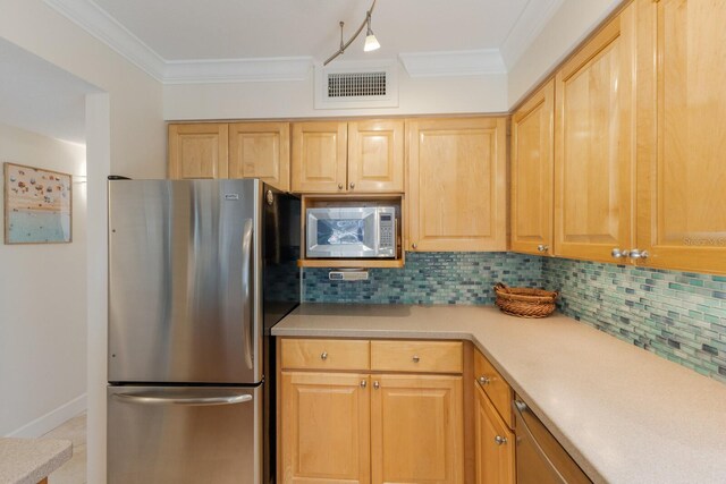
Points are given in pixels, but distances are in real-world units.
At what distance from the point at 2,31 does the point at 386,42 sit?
1.55 meters

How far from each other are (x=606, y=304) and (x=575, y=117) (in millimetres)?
853

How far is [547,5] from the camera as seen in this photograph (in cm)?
139

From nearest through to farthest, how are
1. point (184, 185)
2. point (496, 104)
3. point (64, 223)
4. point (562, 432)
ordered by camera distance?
point (562, 432) < point (184, 185) < point (496, 104) < point (64, 223)

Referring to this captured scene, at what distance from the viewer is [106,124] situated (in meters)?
1.60

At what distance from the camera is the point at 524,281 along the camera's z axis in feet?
6.89

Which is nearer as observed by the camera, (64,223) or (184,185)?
(184,185)

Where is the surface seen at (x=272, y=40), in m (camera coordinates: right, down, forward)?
(-0.47, -1.06, 1.72)

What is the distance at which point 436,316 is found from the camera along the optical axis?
184 cm

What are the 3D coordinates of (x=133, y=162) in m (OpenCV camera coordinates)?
(-1.22, -0.42, 1.73)

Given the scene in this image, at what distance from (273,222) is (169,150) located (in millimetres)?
913

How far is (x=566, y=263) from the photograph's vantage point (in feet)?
5.96

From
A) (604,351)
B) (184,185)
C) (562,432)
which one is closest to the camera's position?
(562,432)

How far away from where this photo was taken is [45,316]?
7.68 ft

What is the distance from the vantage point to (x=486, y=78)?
1877 mm

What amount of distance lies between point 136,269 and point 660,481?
1.84m

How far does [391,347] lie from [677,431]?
1043 mm

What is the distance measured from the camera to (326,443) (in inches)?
63.7

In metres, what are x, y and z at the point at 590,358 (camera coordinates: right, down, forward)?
(0.83, 0.43, 1.19)

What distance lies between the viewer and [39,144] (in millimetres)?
2314

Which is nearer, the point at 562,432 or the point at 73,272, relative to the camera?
the point at 562,432

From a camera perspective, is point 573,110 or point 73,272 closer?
point 573,110

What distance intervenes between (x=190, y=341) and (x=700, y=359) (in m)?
1.92
